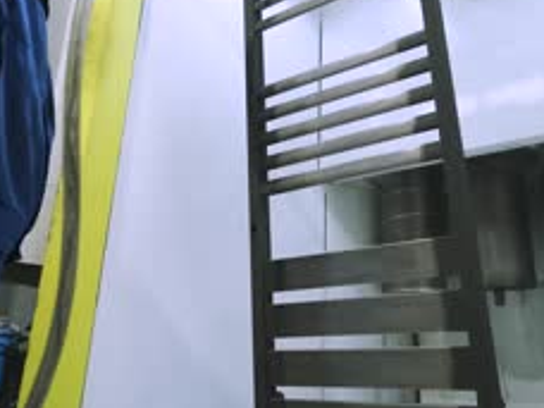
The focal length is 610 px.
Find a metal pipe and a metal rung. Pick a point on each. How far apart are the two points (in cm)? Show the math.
Metal pipe: pixel (351, 115), depth ≈ 176.8 cm
Metal rung: pixel (378, 368), depth ≈ 154.0 cm
Gap in the image plane ≈ 64.3 cm
Depth gap = 176.8 − 154.0 = 22.8 cm
Distance = √(gap in the image plane² + depth gap²) = √(64.3² + 22.8²) = 68.2 cm
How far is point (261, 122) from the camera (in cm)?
195.5
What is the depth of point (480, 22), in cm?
261.9
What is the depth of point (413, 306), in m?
1.526
